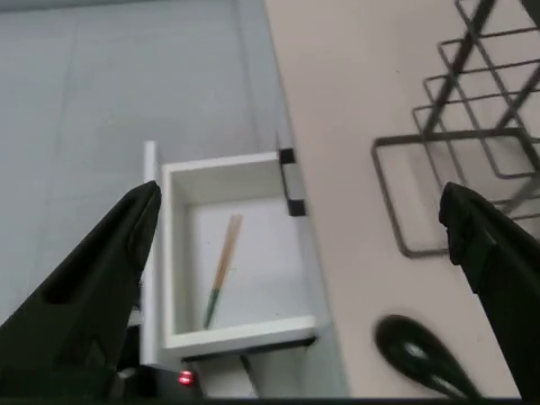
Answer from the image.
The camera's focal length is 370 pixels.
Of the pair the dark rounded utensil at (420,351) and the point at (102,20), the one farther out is the point at (102,20).
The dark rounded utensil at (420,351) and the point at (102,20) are 177.7 centimeters apart.
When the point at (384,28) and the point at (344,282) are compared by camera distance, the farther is the point at (384,28).
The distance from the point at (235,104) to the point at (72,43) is 79.3 centimeters.
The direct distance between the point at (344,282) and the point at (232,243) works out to 46.7 centimeters.
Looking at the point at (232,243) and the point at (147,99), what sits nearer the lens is the point at (232,243).
